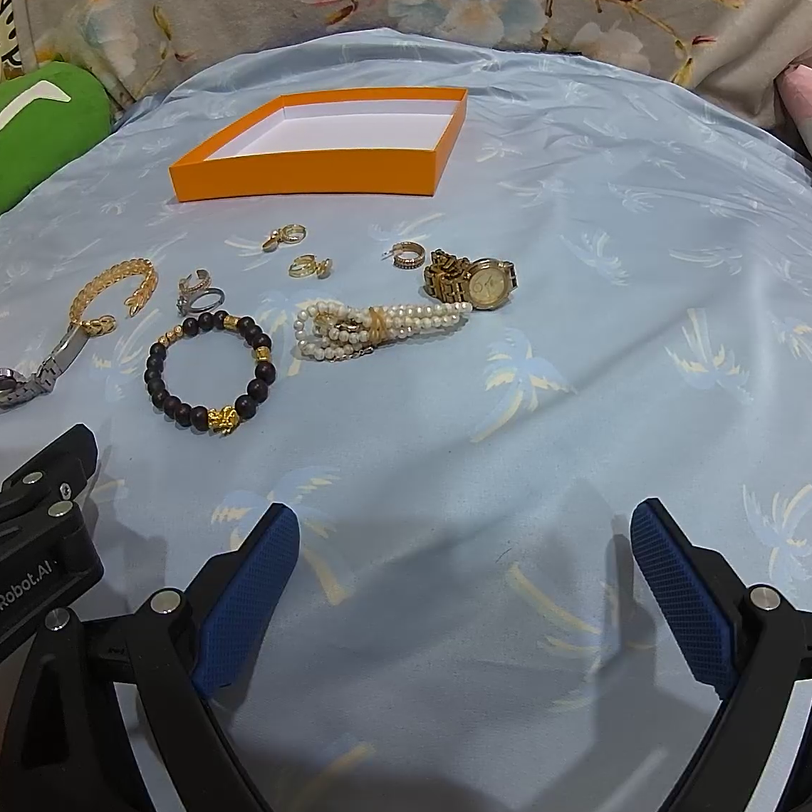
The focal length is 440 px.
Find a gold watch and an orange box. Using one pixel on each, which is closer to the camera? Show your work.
Gold watch: at (485, 282), depth ≈ 18.4 cm
Orange box: at (390, 137), depth ≈ 34.0 cm
Compare the depths: 18.4 < 34.0
Closer to the camera: gold watch
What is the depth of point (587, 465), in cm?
14.0
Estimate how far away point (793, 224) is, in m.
0.323
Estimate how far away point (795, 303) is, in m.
0.221
